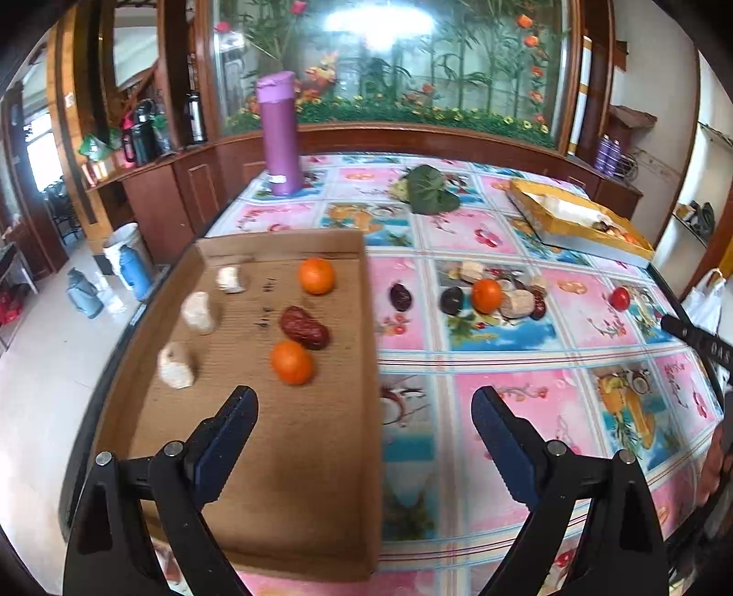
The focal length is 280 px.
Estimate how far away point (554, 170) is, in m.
1.125
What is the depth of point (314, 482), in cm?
15.5
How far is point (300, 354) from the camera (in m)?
0.192
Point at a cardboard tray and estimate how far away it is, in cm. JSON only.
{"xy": [296, 510], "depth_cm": 14.0}
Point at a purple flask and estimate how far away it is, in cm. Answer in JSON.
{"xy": [276, 91], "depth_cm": 32.6}
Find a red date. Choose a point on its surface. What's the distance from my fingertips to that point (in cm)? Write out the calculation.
Where the fingertips would meet: at (364, 382), depth ~ 13.1 cm
Red date: at (298, 325), depth ~ 21.8 cm
Forward = object depth - fingertip depth = 21.8 - 13.1 = 8.7 cm
Right of the fingertips ~ -5.2 cm
Down from the fingertips ~ -2.1 cm
Distance = sqrt(forward**2 + right**2 + down**2) = sqrt(8.7**2 + (-5.2)**2 + (-2.1)**2) = 10.4 cm
